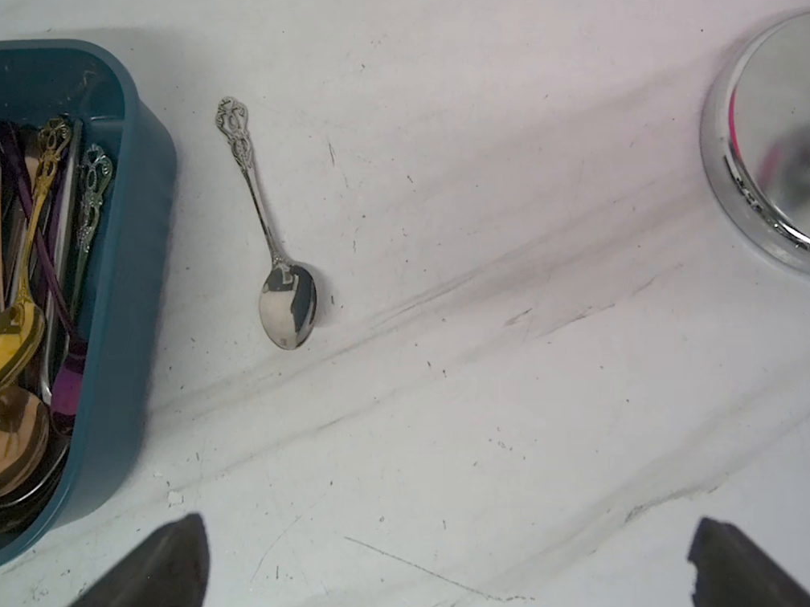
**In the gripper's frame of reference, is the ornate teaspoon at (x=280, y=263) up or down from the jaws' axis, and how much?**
6.1 cm down

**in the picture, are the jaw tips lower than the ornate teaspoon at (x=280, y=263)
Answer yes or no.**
yes

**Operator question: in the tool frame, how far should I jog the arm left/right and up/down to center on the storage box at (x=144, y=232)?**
16.6 cm left and 3.7 cm down

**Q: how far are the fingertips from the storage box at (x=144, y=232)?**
26.3 cm

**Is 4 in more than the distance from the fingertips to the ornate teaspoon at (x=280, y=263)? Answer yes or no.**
no

